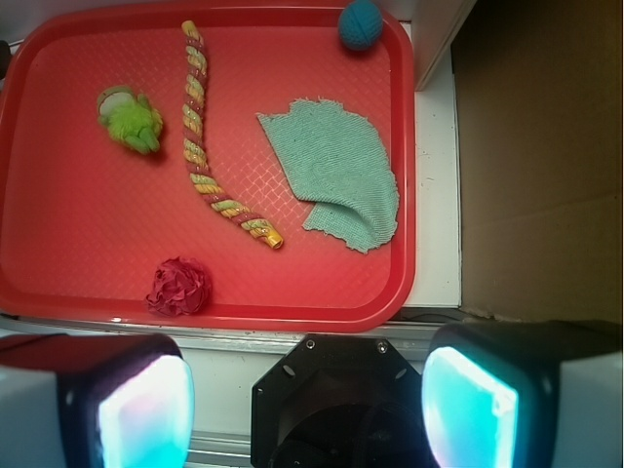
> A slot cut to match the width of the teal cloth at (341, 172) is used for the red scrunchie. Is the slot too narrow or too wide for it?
too wide
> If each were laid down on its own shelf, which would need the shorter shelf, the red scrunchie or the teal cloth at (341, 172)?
the red scrunchie
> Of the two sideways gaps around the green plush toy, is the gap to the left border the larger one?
no
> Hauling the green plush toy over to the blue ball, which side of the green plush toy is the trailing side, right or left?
left
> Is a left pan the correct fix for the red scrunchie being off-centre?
yes
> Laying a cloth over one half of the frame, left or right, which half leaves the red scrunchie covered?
left
